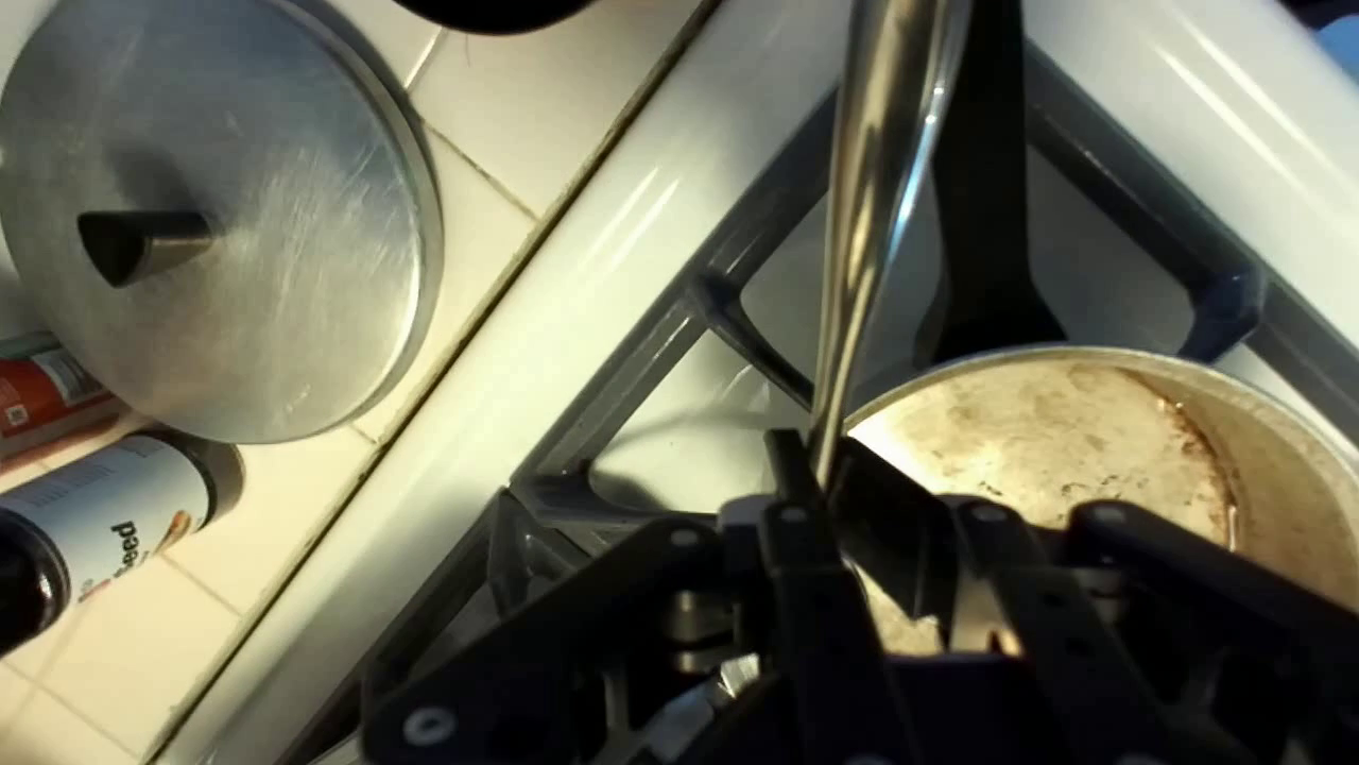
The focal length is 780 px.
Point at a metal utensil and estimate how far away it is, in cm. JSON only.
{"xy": [908, 33], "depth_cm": 10.7}
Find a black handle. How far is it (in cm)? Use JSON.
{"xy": [139, 242], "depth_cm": 23.0}
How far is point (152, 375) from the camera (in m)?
0.28
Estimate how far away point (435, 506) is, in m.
0.32
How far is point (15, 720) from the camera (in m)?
0.39
